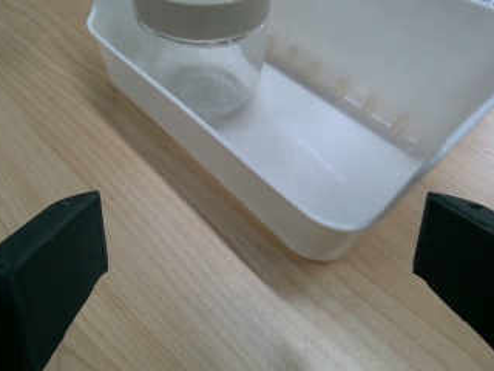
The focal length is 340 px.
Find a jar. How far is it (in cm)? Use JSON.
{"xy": [204, 34], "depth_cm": 17.1}
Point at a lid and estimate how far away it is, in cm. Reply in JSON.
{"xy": [190, 19], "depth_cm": 16.6}
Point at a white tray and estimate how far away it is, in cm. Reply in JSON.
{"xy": [389, 71], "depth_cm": 22.1}
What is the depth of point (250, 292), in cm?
17.0
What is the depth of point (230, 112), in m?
0.246
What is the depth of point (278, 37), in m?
0.273
